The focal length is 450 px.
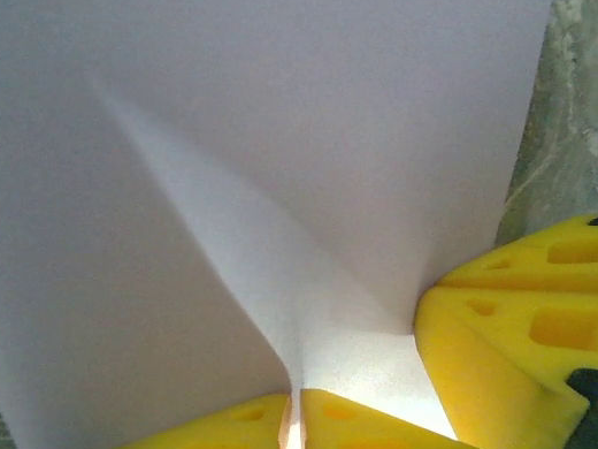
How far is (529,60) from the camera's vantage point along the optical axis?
83 mm

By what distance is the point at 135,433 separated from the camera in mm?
71

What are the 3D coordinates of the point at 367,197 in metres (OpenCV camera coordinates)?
(0.011, -0.004, 0.077)

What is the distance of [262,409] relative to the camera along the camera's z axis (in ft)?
0.255

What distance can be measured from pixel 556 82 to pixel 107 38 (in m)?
0.080

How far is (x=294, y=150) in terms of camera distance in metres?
0.067

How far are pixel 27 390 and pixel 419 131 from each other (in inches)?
2.83

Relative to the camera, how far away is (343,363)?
9.2 cm

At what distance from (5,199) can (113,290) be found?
18mm

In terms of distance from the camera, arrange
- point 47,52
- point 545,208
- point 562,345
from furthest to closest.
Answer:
point 545,208 > point 562,345 > point 47,52

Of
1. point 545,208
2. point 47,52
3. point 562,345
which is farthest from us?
point 545,208

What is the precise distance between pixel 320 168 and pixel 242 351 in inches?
1.33

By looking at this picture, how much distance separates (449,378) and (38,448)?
7.2 cm

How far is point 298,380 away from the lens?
88mm

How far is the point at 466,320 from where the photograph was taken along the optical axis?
8.0 centimetres

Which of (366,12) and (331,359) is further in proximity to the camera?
(331,359)

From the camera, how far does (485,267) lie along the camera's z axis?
9.4 centimetres

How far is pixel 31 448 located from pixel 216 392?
0.029m

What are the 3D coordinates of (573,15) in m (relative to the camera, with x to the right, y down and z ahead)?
(0.049, -0.037, 0.083)

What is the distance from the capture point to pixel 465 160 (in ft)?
0.280

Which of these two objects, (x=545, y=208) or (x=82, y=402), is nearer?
(x=82, y=402)

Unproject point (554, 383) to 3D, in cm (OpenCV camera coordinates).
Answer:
(3.5, 2.2, 6.2)

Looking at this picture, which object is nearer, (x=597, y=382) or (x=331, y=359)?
(x=597, y=382)
